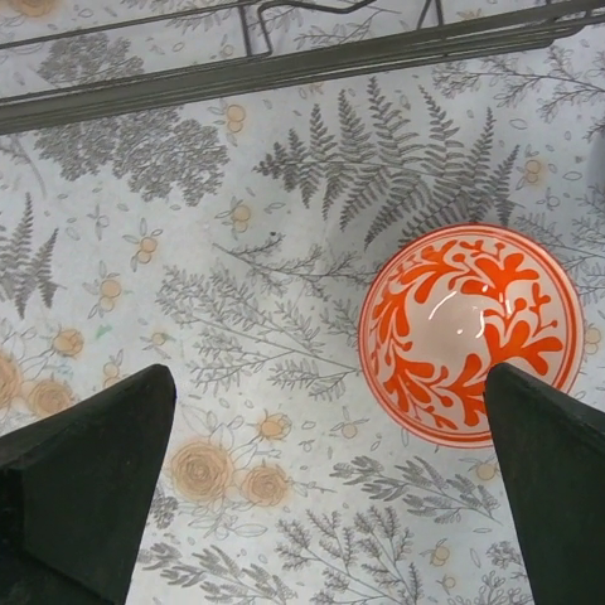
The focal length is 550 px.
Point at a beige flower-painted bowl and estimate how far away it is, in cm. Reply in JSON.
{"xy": [473, 299], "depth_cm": 31.9}
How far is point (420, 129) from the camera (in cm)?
32.7
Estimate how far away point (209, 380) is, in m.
0.342
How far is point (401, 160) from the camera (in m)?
0.329
